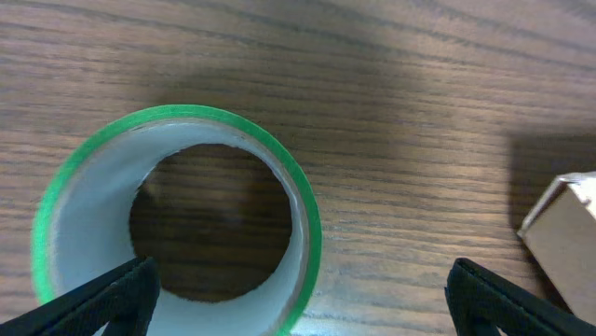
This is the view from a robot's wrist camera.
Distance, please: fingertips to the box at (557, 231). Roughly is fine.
13 cm

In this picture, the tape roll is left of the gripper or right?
Left

